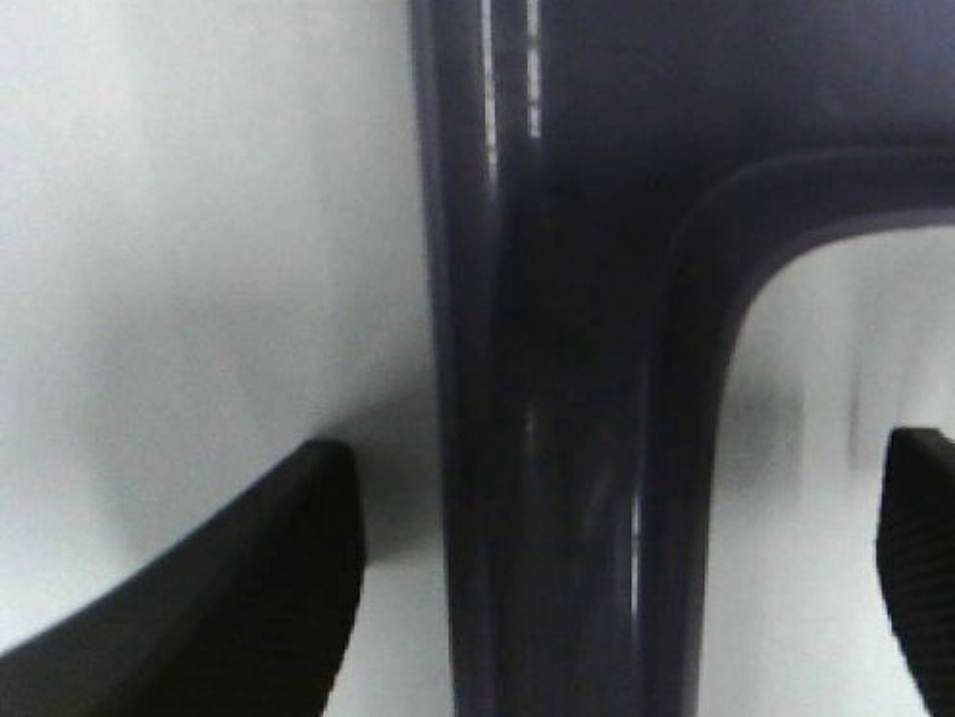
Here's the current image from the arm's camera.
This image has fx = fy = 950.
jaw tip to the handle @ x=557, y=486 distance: 0.3 in.
